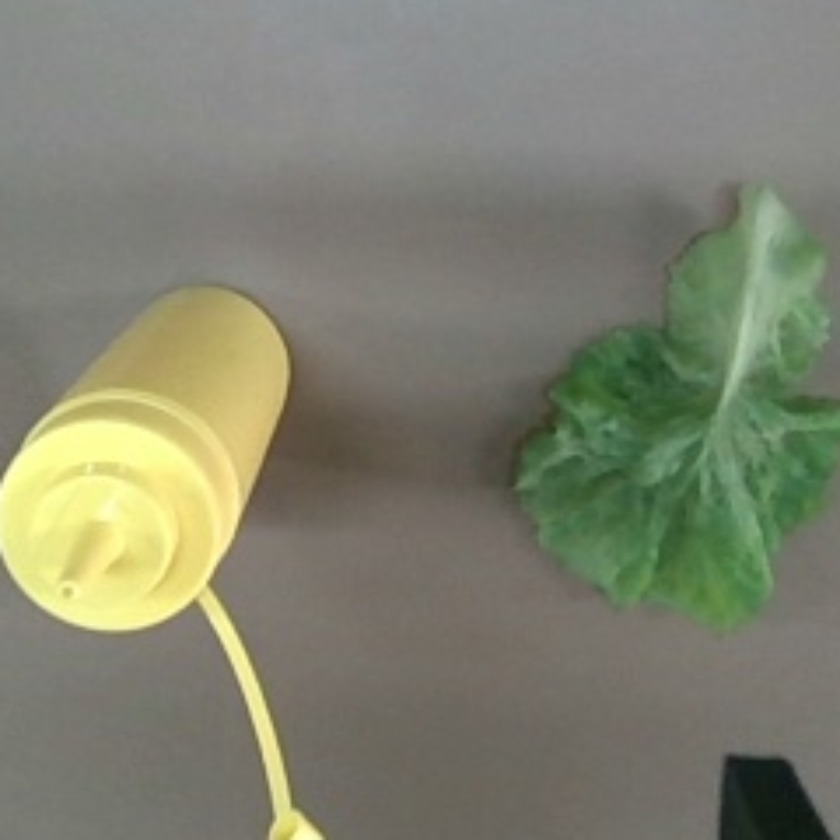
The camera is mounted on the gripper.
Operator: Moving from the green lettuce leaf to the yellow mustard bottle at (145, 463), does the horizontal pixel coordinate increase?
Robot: no
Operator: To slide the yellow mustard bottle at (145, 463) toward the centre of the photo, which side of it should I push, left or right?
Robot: left
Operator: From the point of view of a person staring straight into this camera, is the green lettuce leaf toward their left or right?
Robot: left
